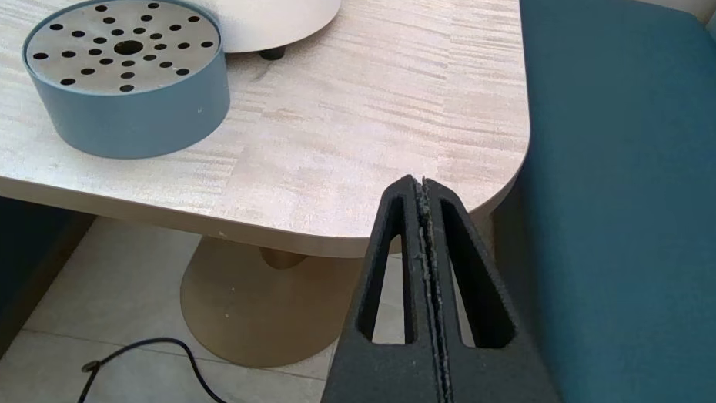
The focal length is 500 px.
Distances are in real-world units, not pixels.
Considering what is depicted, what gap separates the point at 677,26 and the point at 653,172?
1.791 feet

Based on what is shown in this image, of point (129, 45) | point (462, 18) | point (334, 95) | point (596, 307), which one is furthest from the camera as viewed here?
point (596, 307)

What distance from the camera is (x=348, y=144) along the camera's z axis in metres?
0.331

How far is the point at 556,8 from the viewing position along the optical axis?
43.96 inches

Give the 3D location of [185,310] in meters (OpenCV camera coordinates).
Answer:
(-0.351, 0.224, 1.008)

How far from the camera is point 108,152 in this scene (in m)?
0.306

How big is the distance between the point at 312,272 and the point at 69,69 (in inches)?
32.79

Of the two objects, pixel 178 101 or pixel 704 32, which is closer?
pixel 178 101

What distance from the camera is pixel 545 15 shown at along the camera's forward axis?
1.092m

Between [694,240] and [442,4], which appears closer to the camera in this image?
[442,4]

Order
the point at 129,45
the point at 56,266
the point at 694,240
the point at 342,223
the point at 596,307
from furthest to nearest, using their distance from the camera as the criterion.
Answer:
the point at 56,266 > the point at 694,240 > the point at 596,307 > the point at 129,45 > the point at 342,223

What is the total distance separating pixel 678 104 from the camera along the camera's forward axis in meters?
0.888

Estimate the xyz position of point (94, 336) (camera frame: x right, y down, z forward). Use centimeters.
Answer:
(-49.7, 25.5, 93.1)

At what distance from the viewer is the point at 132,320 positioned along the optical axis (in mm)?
957

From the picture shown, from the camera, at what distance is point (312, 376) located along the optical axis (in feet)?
3.031

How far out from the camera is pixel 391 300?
3.697 ft

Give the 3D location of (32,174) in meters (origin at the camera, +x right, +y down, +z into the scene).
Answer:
(-0.195, -0.016, 0.299)

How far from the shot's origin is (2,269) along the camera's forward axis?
836 mm

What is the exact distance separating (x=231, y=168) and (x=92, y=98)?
85 mm

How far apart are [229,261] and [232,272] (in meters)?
0.031

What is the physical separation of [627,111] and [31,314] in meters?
1.171

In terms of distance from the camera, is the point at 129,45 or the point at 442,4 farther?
the point at 442,4

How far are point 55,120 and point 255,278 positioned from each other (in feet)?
2.642
